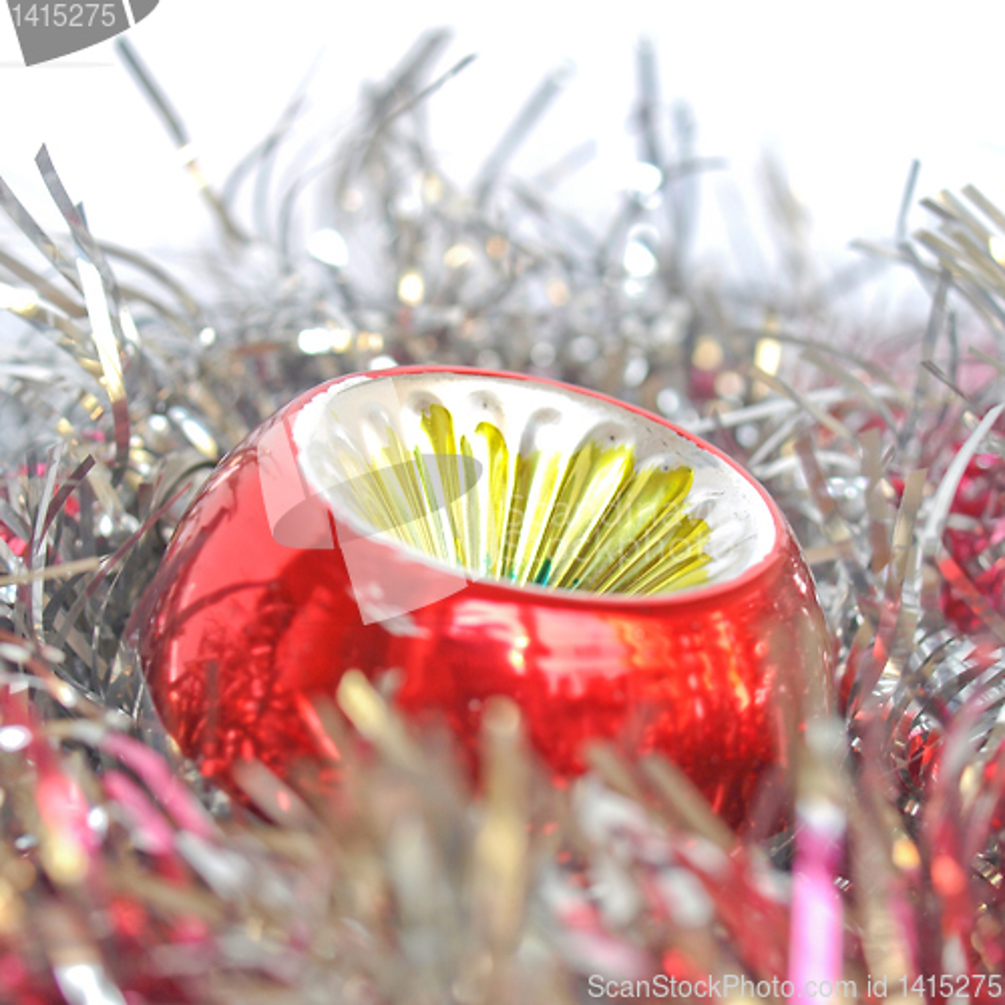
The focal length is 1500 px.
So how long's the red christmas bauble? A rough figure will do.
about 57 millimeters
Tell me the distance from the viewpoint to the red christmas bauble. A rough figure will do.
about 125 millimeters
